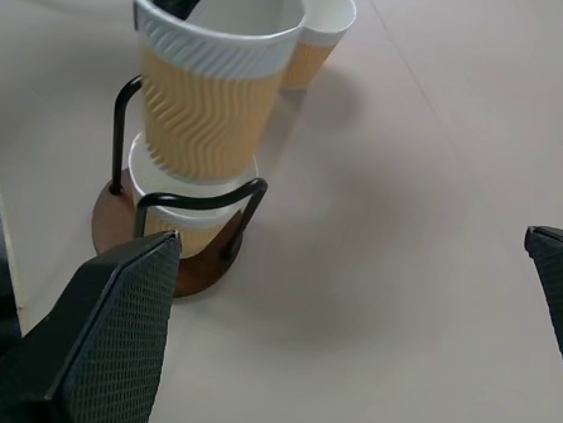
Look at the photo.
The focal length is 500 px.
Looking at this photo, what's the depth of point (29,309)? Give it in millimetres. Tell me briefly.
Estimated at 320 millimeters.

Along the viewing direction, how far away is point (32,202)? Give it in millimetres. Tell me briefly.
Depth: 347 millimeters.

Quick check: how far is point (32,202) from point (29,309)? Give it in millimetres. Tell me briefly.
About 74 millimeters.

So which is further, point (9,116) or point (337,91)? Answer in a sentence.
That would be point (337,91).

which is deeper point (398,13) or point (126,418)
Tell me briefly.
Point (398,13), I'd say.

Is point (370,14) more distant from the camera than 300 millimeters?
yep

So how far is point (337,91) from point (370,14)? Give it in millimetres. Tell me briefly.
128 millimeters

